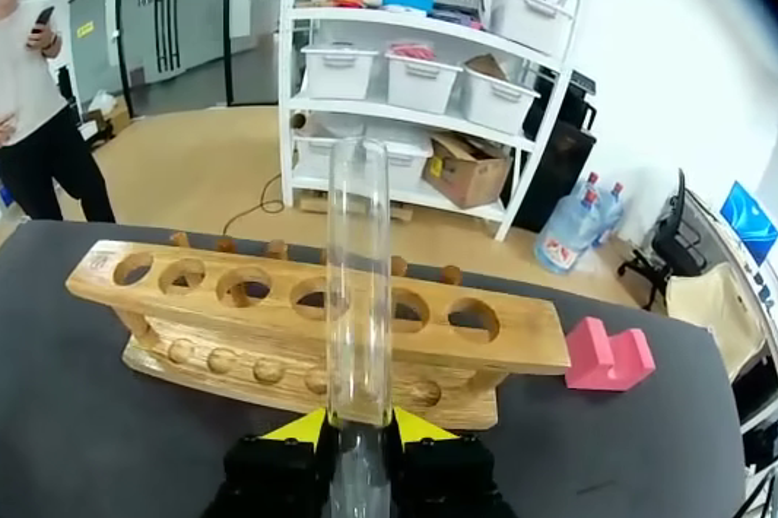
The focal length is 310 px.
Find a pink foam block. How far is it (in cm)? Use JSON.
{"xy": [618, 361], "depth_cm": 18.6}
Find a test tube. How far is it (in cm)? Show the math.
Location: (358, 305)
Edges: (328, 382), (389, 381)
Span in pixels = sqrt((389 - 328)^2 + (382 - 381)^2) = 61 px
Physical span ≈ 2.0 cm
Depth = focal length * physical span / span in pixels = 310 * 2.0 / 61 = 10.2 cm
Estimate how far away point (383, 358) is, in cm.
9.6
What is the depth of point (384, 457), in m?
0.092
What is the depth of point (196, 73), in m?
2.285
